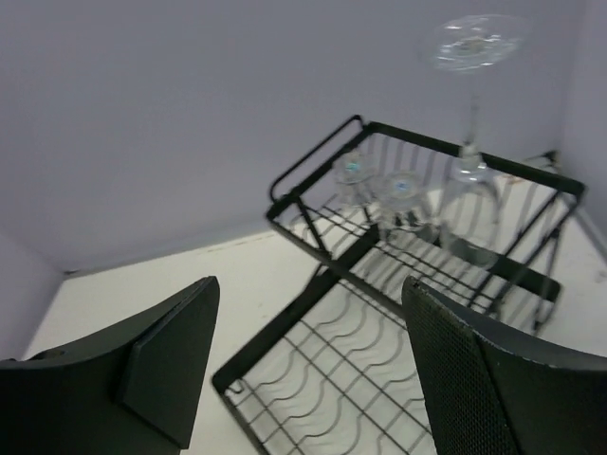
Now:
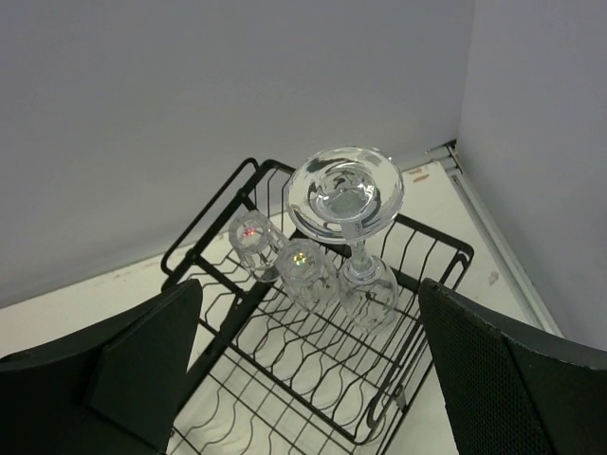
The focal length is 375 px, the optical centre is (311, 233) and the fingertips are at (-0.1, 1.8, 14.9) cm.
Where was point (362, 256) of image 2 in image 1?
[472, 153]
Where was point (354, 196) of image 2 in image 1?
[478, 45]
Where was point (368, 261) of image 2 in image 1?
[477, 159]
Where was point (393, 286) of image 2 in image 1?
[497, 193]
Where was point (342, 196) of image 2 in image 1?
[468, 45]
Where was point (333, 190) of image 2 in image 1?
[460, 41]
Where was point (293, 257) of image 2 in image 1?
[394, 182]
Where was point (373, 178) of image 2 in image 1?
[500, 30]
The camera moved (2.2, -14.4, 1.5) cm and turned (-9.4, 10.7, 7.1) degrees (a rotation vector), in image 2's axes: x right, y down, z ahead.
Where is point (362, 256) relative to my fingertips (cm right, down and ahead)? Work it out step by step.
Same point in image 1: (472, 153)
Lens distortion: small
Corrected for the turn = (472, 153) rotated by (9.4, -10.7, -7.1) degrees = (386, 77)
Parallax in y = 77 - 256 = -179 px
Pixels from centre = 77 - 233 = -156 px
Depth = (focal length * move down - pixels from centre * move ahead) / parallax = (375 * (-14.4) - (-156) * 1.5) / (-179) = (-5400 - (-234)) / (-179) = -5166 / (-179) = 28.9 cm
Right of the camera = (x - centre x) * depth / focal length = (362 - 311) * 28.9 / 375 = 3.9 cm
Down from the camera = (y - centre y) * depth / focal length = (256 - 233) * 28.9 / 375 = 1.8 cm
Offset = (right, down, depth) - fingertips = (3.9, 1.8, 28.9) - (-0.1, 1.8, 14.9) = (4.0, 0.0, 14.0) cm
Is that point where the fingertips would close? no
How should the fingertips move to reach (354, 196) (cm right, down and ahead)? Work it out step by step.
Same point in image 1: (478, 45)
Lens distortion: small
Corrected for the turn = (478, 45) rotated by (9.4, -10.7, -7.1) degrees = (384, -41)
Parallax in y = -41 - 196 = -237 px
Pixels from centre = -41 - 233 = -274 px
Depth = (focal length * move down - pixels from centre * move ahead) / parallax = (375 * (-14.4) - (-274) * 1.5) / (-237) = (-5400 - (-411)) / (-237) = -4989 / (-237) = 21.1 cm
Right of the camera = (x - centre x) * depth / focal length = (354 - 311) * 21.1 / 375 = 2.4 cm
Down from the camera = (y - centre y) * depth / focal length = (196 - 233) * 21.1 / 375 = -2.1 cm
Offset = (right, down, depth) - fingertips = (2.4, -2.1, 21.1) - (-0.1, 1.8, 14.9) = (2.5, -3.9, 6.2) cm
Is that point where the fingertips would close? no
